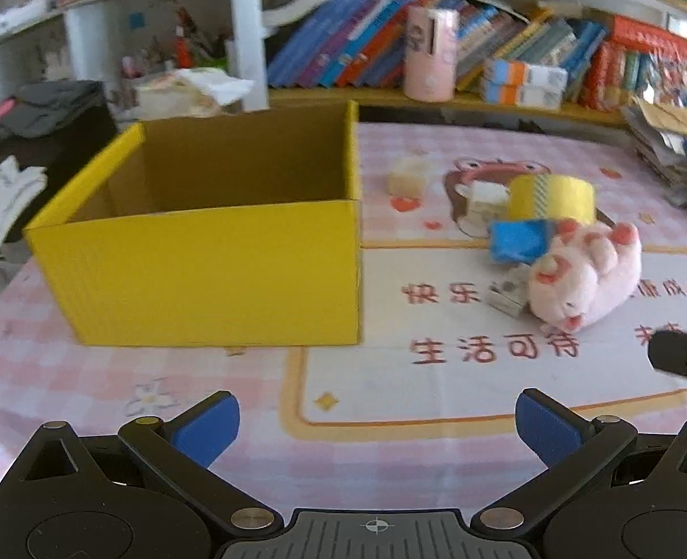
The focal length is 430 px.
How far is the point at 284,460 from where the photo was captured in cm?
24.3

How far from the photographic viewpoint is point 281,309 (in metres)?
0.288

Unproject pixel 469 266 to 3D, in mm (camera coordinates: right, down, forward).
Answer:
(116, -12, 380)

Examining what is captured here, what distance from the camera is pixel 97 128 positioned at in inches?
28.33

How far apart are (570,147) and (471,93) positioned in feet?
0.681

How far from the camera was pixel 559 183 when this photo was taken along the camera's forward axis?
0.343 meters

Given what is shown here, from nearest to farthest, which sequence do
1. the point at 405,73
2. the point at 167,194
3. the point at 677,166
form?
1. the point at 167,194
2. the point at 677,166
3. the point at 405,73

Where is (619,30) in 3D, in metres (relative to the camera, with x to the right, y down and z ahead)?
(0.540, -0.511, 0.612)

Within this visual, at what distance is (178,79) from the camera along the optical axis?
50.3 centimetres

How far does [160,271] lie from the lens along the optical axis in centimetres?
26.5

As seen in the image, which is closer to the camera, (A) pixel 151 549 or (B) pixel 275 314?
(A) pixel 151 549

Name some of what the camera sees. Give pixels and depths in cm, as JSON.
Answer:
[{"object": "open yellow cardboard box", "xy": [207, 268], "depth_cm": 26.4}, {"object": "blue packet", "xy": [520, 240], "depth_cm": 35.7}, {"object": "cream block", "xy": [409, 177], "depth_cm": 46.7}, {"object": "yellow tape roll", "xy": [552, 200], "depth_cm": 34.4}, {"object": "pink plush pig", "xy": [583, 274], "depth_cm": 27.6}]

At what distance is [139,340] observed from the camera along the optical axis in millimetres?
310

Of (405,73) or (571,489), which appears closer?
(571,489)

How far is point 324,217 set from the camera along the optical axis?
9.52 inches

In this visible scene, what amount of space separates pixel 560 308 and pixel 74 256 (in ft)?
1.152

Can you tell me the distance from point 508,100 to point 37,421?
0.802 m

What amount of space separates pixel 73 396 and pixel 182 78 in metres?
0.421
